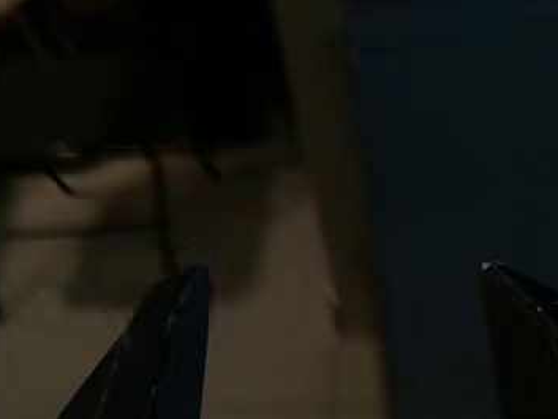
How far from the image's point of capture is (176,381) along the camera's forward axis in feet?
0.277

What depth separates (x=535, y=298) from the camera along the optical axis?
8.8 cm

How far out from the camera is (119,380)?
3.07 inches

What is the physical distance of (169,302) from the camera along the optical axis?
0.306 ft

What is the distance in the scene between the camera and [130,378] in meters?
0.078

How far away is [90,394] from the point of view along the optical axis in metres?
0.078

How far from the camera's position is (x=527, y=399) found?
3.39 inches
